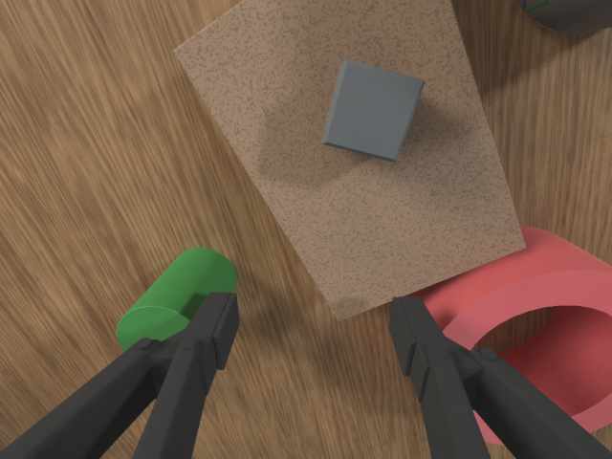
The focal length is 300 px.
For the cube near [371, 110] versus the cylinder near [177, 296], closer to the camera is the cube.
Relative to the camera, the box near [344, 195] sits at a depth of 13.1 cm.
A string stretched from pixel [466, 150] to the box near [344, 195] would measure 5.1 cm.
From the viewpoint of this photo, pixel [466, 150] is 12.1 cm away.
